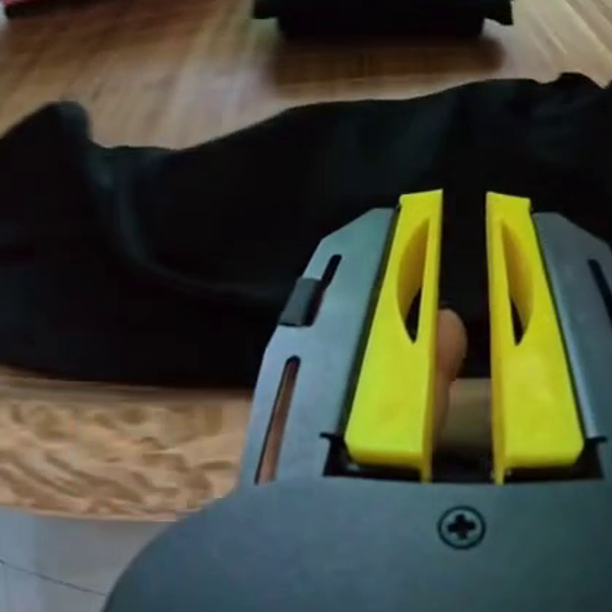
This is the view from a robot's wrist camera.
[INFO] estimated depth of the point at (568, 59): 22.5 in.
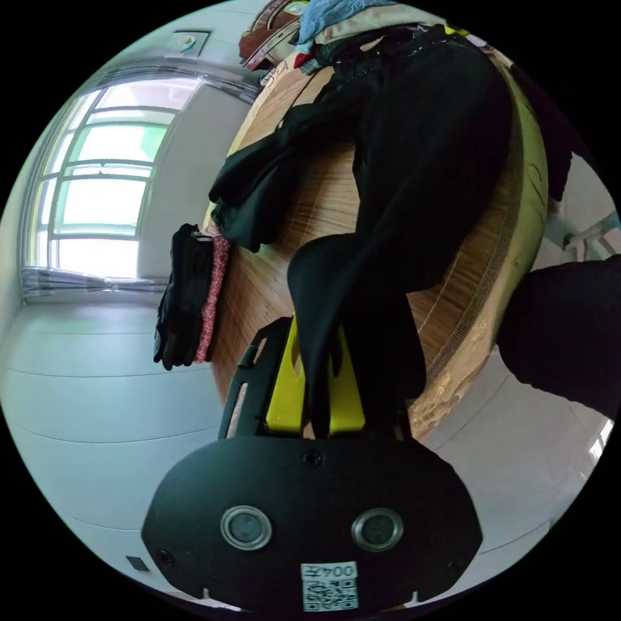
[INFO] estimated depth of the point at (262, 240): 23.0 in.
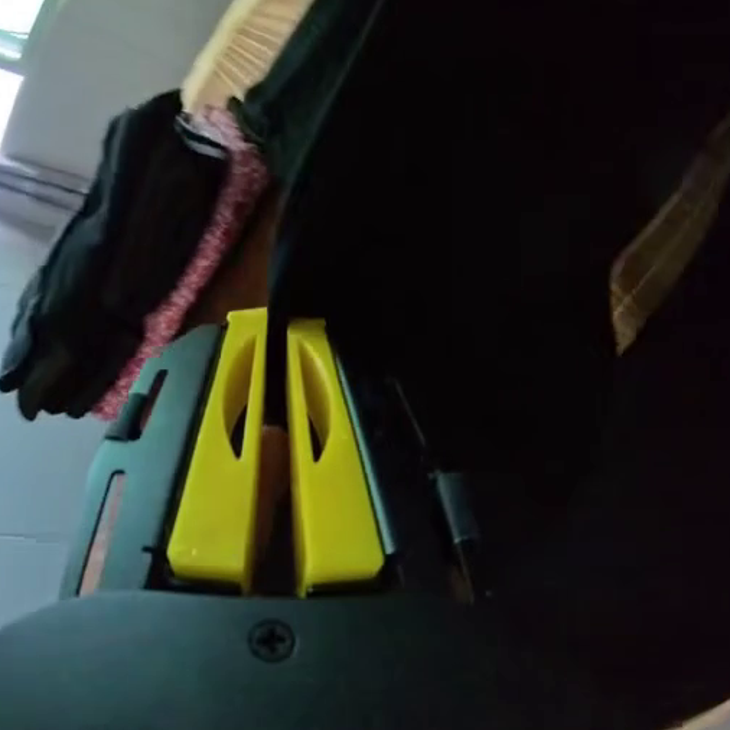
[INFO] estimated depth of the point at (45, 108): 80.6 in.
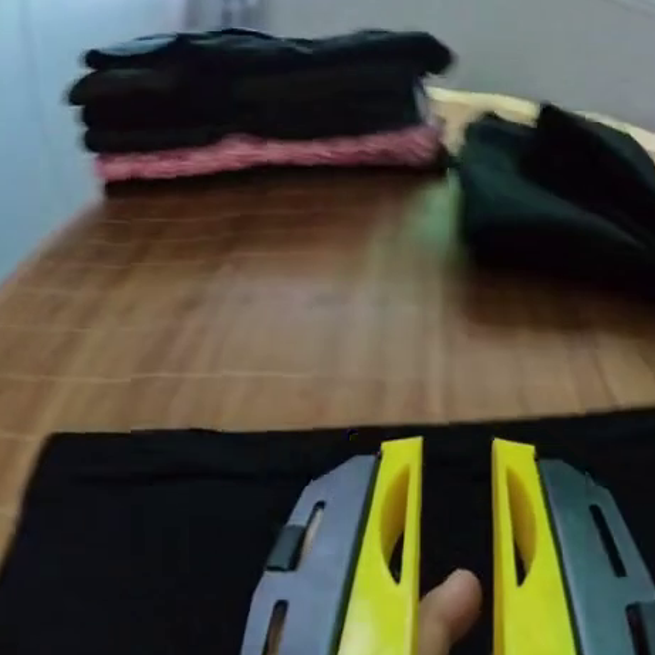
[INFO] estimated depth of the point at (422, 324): 21.8 in.
